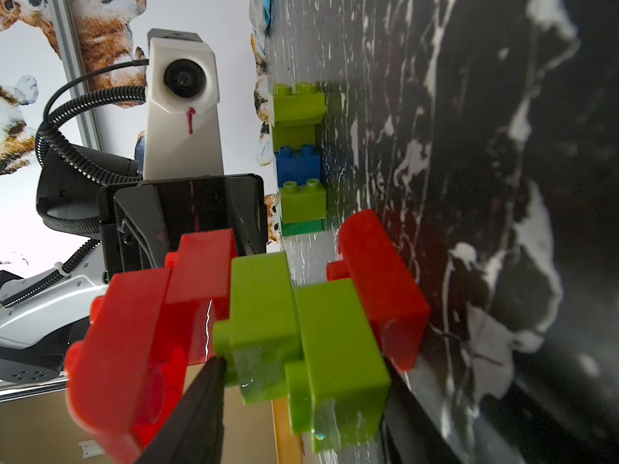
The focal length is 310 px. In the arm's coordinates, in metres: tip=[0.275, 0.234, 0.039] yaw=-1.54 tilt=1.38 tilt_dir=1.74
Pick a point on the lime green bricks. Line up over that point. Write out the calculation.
Lime green bricks: pixel (318, 345)
Going straight down, the gripper lands at: (304, 372)
Error right in the image ≈ 0.007 m
Error up in the image ≈ 0.024 m
Image right, in the arm's axes = (cos(yaw), sin(yaw)) = (cos(-1.54), sin(-1.54)) = (0.031, -1.000)
Image up, in the arm's axes = (-sin(yaw), cos(yaw)) = (1.000, 0.031)
Move = error right × image right + error up × image up = 0.007 × (0.031, -1.000) + 0.024 × (1.000, 0.031) = (0.024, -0.006) m
Target = tip + move = (0.275, 0.234) + (0.024, -0.006) = (0.299, 0.228) m
Length of the move = √(0.024² + (-0.006)²) = 0.025 m
Lined up to begin with (within 0.02 m)? 0.025 ≥ 0.02, so no
